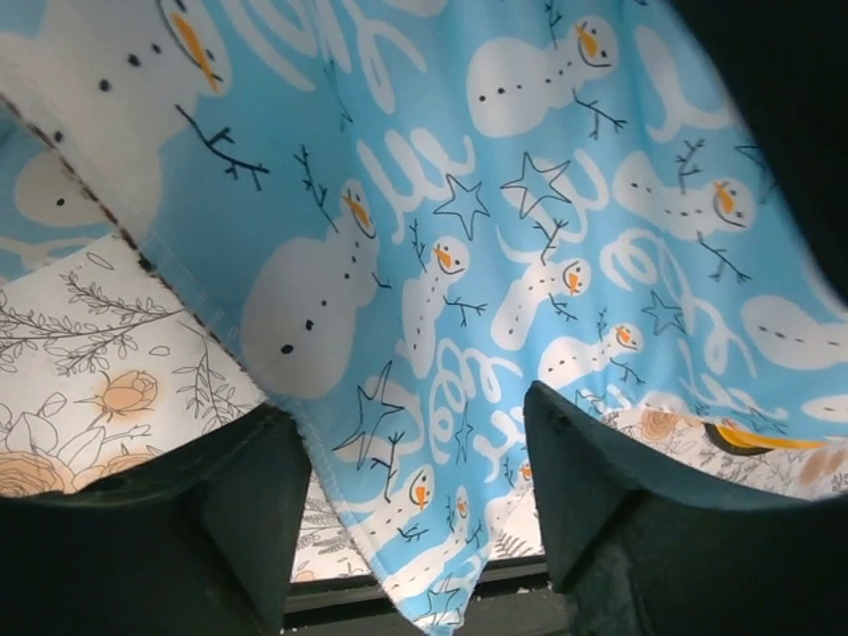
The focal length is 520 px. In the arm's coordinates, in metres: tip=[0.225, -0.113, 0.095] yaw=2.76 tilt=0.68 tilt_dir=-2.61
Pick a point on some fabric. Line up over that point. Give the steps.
Fabric: at (422, 206)
Spot straight below the gripper: (405, 377)
Offset right in the image ≈ 0.026 m
Offset up in the image ≈ 0.045 m
Image right, in the arm's axes = (cos(yaw), sin(yaw)) = (cos(2.76), sin(2.76)) = (-0.928, 0.372)
Image up, in the arm's axes = (-sin(yaw), cos(yaw)) = (-0.372, -0.928)
Move = offset right × image right + offset up × image up = 0.026 × (-0.928, 0.372) + 0.045 × (-0.372, -0.928) = (-0.041, -0.032) m
Target = tip + move = (0.225, -0.113) + (-0.041, -0.032) = (0.184, -0.145) m
Length of the move = √((-0.041)² + (-0.032)²) = 0.052 m
Lined up before the move (within 0.02 m)? 0.052 ≥ 0.02, so no
